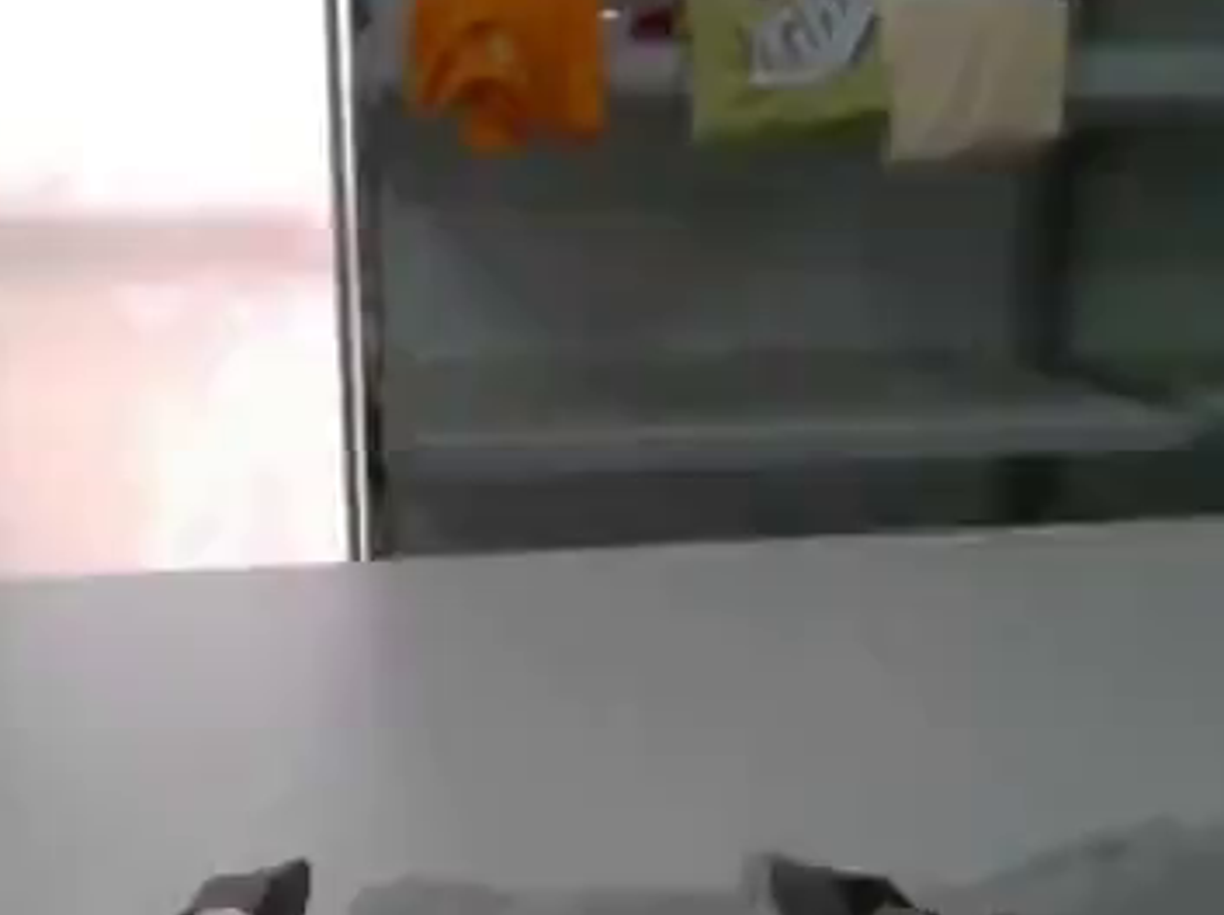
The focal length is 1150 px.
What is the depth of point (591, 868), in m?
0.36
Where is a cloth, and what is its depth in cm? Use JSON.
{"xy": [507, 19], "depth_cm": 102.0}
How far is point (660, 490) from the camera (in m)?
1.56
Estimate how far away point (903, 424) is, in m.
1.21
